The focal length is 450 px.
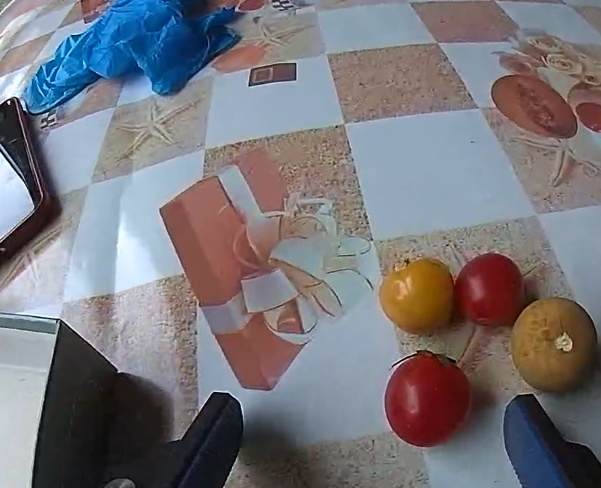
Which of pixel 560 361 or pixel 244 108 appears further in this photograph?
pixel 244 108

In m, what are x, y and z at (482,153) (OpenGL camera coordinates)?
(0.075, 0.039, -0.174)

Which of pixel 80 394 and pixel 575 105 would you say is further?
pixel 575 105

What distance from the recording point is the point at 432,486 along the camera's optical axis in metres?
0.104

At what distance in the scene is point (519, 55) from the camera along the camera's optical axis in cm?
21.8

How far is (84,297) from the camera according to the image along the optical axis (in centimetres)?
16.3

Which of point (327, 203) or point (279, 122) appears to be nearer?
point (327, 203)

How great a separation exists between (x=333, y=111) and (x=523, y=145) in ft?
0.285

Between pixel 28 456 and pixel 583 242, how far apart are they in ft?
0.708

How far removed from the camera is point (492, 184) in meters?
0.163

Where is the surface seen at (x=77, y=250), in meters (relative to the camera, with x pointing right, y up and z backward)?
(-0.098, -0.001, -0.179)

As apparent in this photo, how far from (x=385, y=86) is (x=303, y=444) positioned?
0.168 m

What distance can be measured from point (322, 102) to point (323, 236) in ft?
0.267

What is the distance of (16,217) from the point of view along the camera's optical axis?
0.190 meters

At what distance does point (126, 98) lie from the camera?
9.62 inches

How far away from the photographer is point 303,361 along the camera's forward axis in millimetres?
133

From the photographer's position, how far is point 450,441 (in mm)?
111
